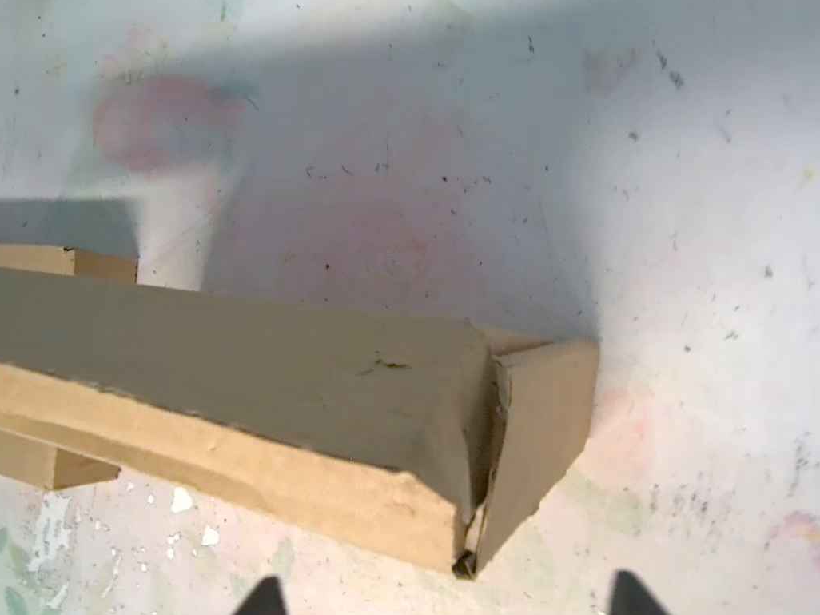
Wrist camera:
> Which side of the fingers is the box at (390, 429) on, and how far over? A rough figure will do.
8 millimetres to the left
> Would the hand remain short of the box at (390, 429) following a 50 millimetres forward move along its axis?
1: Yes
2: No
2
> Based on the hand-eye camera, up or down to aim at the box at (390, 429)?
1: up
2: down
1
